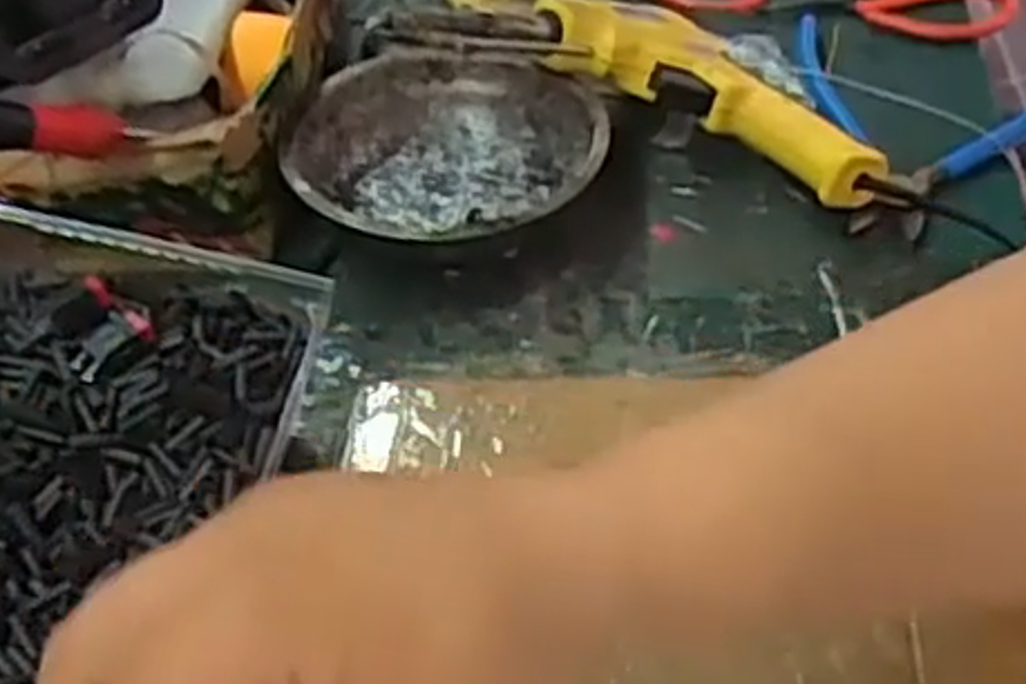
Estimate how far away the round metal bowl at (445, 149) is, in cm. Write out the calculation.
Endpoints: (289, 136), (602, 165)
Actual size ≈ 13.1 cm
Size in the image = √((602 − 289)² + (165 − 136)²) = 314 px
Focal length ≈ 1370 px
Distance from the camera = focal length × actual size / size in the image = 1370 × 13.1 / 314 = 57.2 cm
